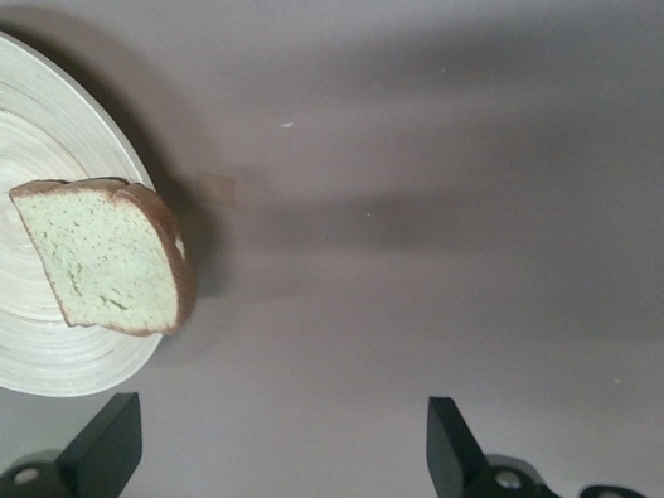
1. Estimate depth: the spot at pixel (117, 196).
288 mm.
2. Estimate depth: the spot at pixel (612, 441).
353 mm.
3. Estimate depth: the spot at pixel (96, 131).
288 mm.
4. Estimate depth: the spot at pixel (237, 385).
422 mm.
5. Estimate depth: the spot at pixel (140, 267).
310 mm.
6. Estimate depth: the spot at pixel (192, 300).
317 mm.
